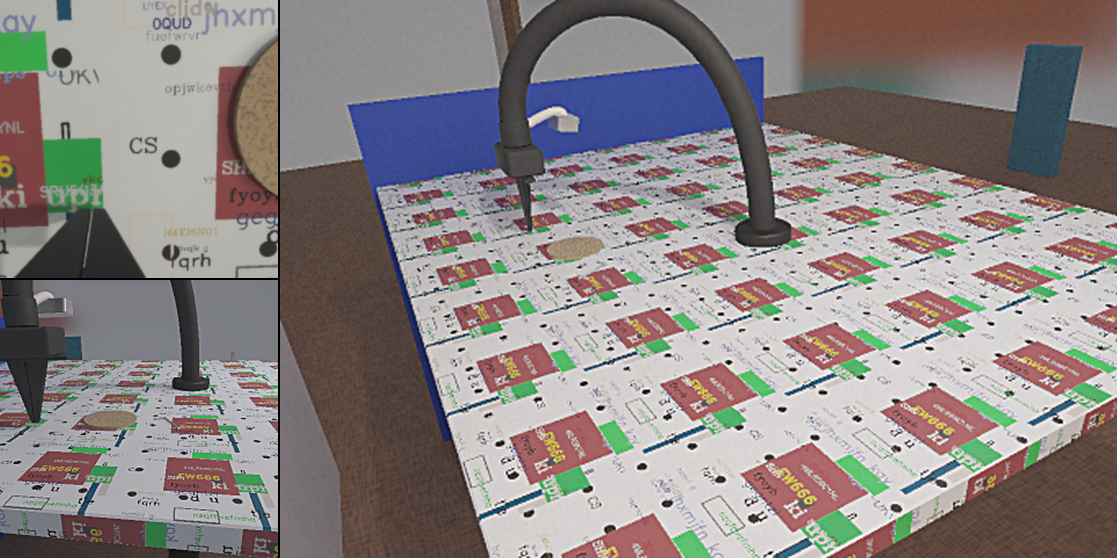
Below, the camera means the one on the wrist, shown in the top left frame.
Operator: Checking: how far is the spot at pixel <106, 103> from my camera right now? Answer in cm. Say it as you would aloud.
Robot: seventeen centimetres
Operator: Need the camera-distance difference: the spot at pixel <188, 271> minus the spot at pixel <122, 34>. Answer in cm. Say it as you would aloud.
Robot: three centimetres
Operator: Distance of the spot at pixel <189, 175> from camera < 40 centimetres? (Y/N)
Robot: Y
